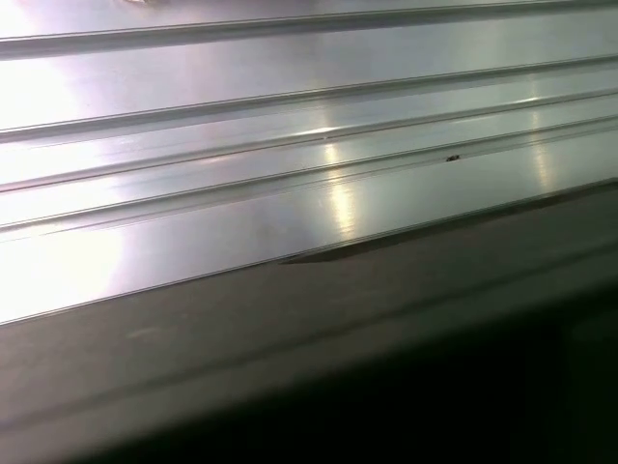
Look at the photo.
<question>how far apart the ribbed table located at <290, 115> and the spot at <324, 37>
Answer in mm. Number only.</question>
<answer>47</answer>
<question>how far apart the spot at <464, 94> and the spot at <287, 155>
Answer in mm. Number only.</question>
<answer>112</answer>
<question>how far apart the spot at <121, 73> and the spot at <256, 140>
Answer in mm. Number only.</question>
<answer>68</answer>
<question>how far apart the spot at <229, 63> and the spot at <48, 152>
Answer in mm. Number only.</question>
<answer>92</answer>
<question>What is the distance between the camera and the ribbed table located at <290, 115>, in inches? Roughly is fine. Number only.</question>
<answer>8</answer>
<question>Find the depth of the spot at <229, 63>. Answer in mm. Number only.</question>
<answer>187</answer>
